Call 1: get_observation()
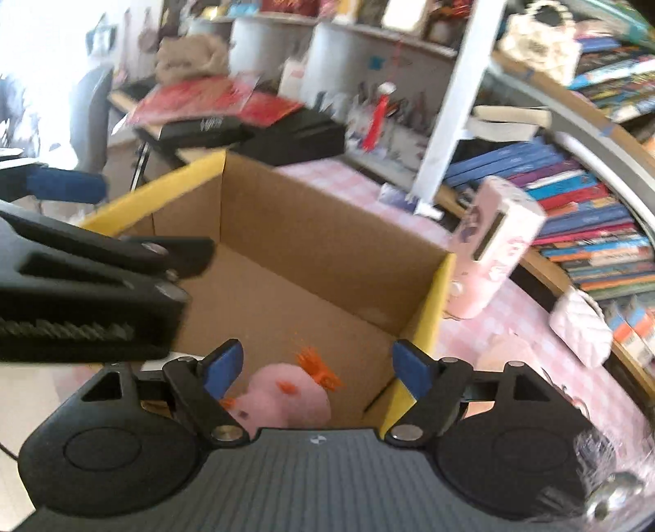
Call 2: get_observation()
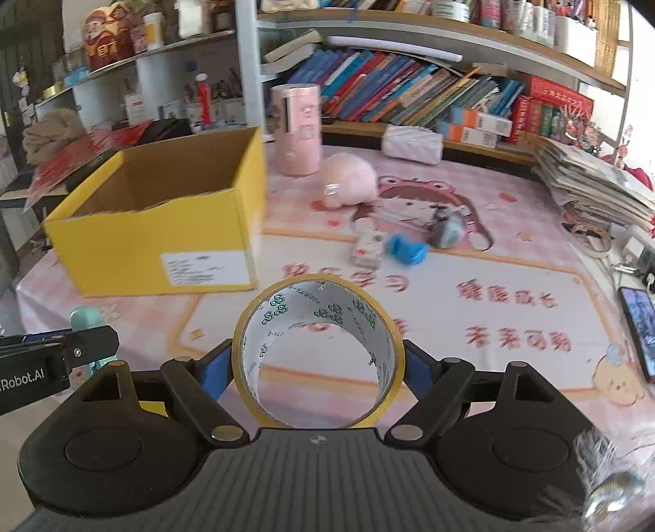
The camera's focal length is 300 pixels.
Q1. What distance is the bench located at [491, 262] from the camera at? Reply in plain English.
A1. The bench located at [491, 262] lies at roughly 0.347 metres from the camera.

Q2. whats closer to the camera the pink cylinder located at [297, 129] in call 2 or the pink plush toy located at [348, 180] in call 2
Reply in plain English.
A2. Weighing the pink cylinder located at [297, 129] in call 2 against the pink plush toy located at [348, 180] in call 2 for camera distance, the nearer is the pink plush toy.

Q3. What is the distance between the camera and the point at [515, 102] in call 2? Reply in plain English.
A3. The picture puts the point at [515, 102] in call 2 at a depth of 0.541 metres.

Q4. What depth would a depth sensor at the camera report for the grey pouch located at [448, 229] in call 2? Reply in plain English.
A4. The scene depth at the grey pouch located at [448, 229] in call 2 is 0.344 metres.

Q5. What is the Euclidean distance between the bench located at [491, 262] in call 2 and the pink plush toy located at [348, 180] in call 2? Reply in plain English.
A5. The straight-line distance between the bench located at [491, 262] in call 2 and the pink plush toy located at [348, 180] in call 2 is 0.219 metres.

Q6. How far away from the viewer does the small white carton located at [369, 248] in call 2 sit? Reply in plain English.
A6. The z-distance from the camera to the small white carton located at [369, 248] in call 2 is 0.349 metres.

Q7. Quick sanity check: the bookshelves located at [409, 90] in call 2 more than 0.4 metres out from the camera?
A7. Yes

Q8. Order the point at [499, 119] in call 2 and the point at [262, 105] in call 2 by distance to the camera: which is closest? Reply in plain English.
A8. Of the point at [499, 119] in call 2 and the point at [262, 105] in call 2, the one in front from the camera's view is the point at [499, 119] in call 2.

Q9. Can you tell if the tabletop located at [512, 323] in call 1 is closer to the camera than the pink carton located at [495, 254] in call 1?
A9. No

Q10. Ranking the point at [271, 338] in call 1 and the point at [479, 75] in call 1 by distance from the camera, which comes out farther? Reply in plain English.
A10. Between the point at [271, 338] in call 1 and the point at [479, 75] in call 1, the one lying at greater depth is the point at [479, 75] in call 1.

